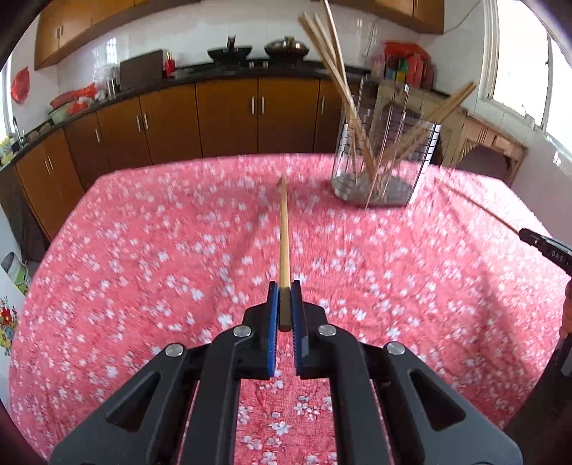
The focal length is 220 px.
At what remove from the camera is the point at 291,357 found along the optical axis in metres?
0.145

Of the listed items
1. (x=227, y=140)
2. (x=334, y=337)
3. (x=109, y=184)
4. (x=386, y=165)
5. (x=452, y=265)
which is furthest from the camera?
(x=227, y=140)

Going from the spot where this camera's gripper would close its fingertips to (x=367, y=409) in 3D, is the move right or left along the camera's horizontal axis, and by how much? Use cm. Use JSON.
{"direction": "right", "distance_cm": 2.2}

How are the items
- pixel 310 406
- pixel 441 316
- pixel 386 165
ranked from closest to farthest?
1. pixel 310 406
2. pixel 441 316
3. pixel 386 165

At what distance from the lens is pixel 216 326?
159 mm

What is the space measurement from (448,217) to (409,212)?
87mm

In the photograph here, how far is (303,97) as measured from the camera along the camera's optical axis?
117.9 cm

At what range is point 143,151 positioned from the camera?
119.9 centimetres

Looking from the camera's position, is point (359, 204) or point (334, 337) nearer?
point (334, 337)

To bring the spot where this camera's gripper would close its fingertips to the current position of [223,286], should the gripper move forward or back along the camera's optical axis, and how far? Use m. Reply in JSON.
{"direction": "forward", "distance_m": 0.057}

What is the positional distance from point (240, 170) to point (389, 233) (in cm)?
24.3

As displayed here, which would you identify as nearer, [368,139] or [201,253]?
[201,253]

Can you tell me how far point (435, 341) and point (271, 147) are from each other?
4.684 feet

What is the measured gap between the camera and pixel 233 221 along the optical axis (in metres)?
0.253

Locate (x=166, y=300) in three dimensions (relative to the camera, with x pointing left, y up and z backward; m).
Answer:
(0.107, -0.061, -0.170)

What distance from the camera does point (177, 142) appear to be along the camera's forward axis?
1228 millimetres

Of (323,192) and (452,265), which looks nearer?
(452,265)

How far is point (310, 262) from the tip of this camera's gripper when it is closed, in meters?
0.088

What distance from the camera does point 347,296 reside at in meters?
0.187

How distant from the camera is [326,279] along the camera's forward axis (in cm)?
20.0

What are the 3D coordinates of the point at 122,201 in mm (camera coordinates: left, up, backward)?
(253, 49, -273)

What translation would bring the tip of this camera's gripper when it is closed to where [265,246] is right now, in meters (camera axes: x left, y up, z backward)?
(0.020, 0.020, -0.096)

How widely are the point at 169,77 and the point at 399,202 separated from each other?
181.0 centimetres

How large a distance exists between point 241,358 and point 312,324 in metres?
0.033

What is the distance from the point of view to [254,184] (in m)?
0.315

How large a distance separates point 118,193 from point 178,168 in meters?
0.118

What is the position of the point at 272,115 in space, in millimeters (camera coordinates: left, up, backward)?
(80, 725, -1237)
